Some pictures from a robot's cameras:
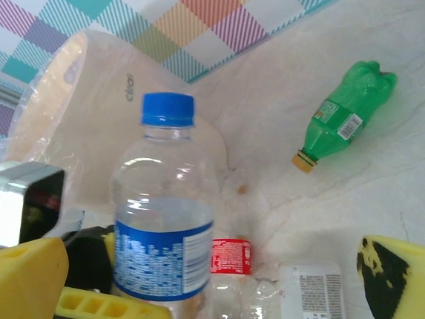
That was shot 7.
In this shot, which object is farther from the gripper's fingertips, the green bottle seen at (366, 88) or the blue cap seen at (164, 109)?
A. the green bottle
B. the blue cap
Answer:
A
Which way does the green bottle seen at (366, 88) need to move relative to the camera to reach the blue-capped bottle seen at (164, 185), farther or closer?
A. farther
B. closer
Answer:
B
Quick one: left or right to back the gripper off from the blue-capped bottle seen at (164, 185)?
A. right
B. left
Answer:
A
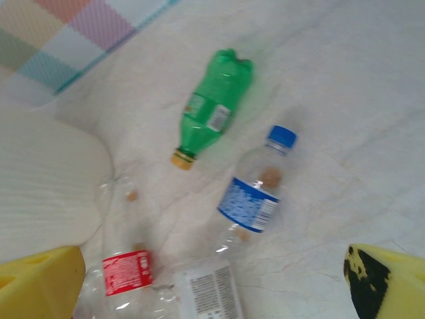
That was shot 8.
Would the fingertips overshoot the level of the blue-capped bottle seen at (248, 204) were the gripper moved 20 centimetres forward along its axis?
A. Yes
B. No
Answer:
A
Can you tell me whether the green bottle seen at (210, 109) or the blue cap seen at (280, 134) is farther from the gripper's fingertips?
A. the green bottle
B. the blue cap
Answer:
A
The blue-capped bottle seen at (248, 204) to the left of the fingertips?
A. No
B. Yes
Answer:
A
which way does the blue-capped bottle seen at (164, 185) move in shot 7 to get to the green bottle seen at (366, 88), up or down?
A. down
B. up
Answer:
B
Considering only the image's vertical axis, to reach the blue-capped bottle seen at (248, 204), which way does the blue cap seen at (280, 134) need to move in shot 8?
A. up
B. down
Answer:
B
